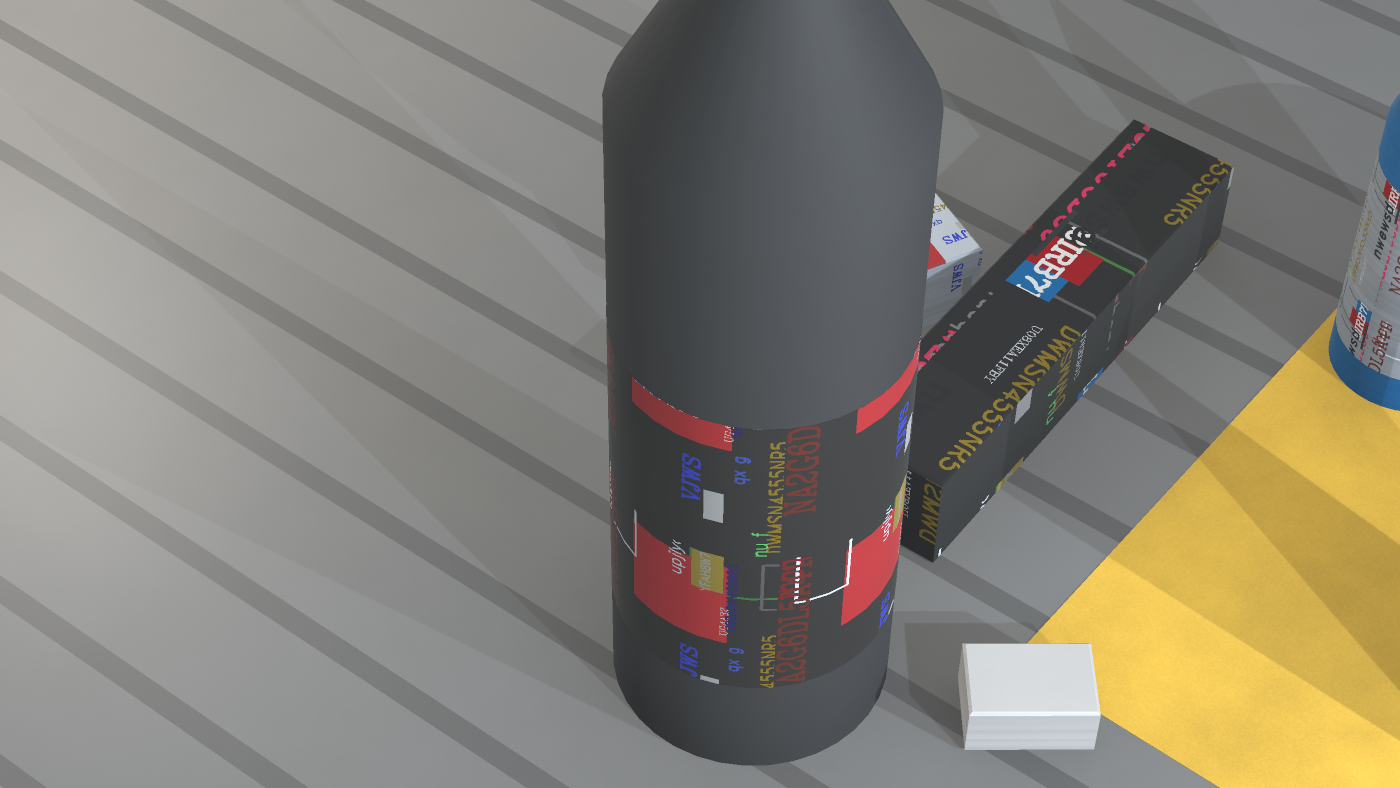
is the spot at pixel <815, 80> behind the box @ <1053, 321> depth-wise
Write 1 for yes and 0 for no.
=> 0
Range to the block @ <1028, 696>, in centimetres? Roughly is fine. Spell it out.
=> Eighty-four centimetres.
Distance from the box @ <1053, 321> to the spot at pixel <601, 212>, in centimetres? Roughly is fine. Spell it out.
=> Nineteen centimetres.
